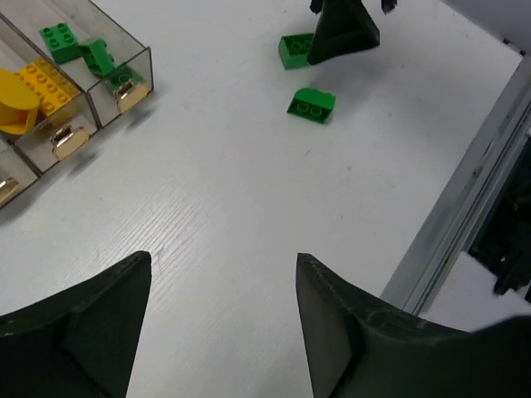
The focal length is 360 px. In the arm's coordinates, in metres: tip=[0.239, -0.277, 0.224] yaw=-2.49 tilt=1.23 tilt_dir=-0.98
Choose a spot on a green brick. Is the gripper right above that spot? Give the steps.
Green brick: pixel (312, 104)
Where the gripper would land: (196, 310)
Gap right in the picture ≈ 0.122 m
Gap up in the picture ≈ 0.228 m
Picture right, in the arm's axes = (cos(yaw), sin(yaw)) = (cos(-2.49), sin(-2.49)) = (-0.795, -0.606)
Picture up, in the arm's axes = (-sin(yaw), cos(yaw)) = (0.606, -0.795)
Move = gap right × picture right + gap up × picture up = 0.122 × (-0.795, -0.606) + 0.228 × (0.606, -0.795) = (0.041, -0.255) m
Goal = tip + move = (0.239, -0.277) + (0.041, -0.255) = (0.280, -0.532) m
Length of the move = √(0.041² + (-0.255)²) = 0.258 m
Lined up (within 0.02 m)? 0.258 ≥ 0.02, so no
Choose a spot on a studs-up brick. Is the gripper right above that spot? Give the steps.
Studs-up brick: pixel (61, 41)
Where the gripper would land: (196, 310)
Gap right in the picture ≈ -0.161 m
Gap up in the picture ≈ 0.282 m
Picture right, in the arm's axes = (cos(yaw), sin(yaw)) = (cos(-2.49), sin(-2.49)) = (-0.795, -0.606)
Picture up, in the arm's axes = (-sin(yaw), cos(yaw)) = (0.606, -0.795)
Move = gap right × picture right + gap up × picture up = -0.161 × (-0.795, -0.606) + 0.282 × (0.606, -0.795) = (0.299, -0.127) m
Goal = tip + move = (0.239, -0.277) + (0.299, -0.127) = (0.538, -0.404) m
Length of the move = √(0.299² + (-0.127)²) = 0.325 m
Lined up (within 0.02 m)? 0.325 ≥ 0.02, so no
